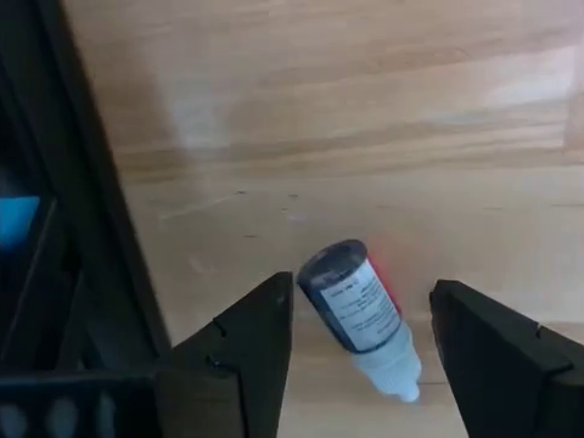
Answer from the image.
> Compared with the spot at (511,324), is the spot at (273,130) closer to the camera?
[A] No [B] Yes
[A]
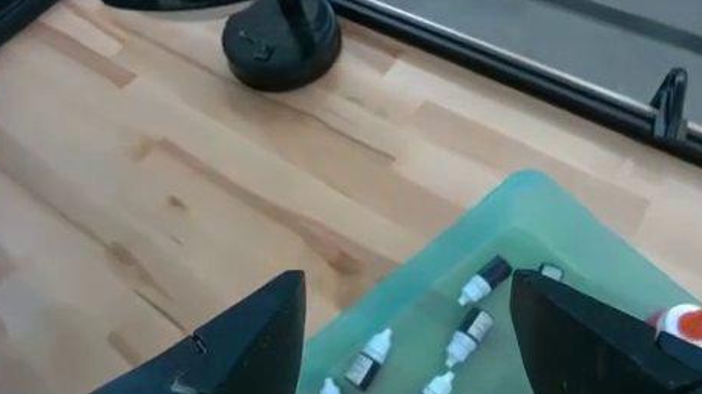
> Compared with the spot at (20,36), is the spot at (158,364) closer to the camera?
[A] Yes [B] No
[A]
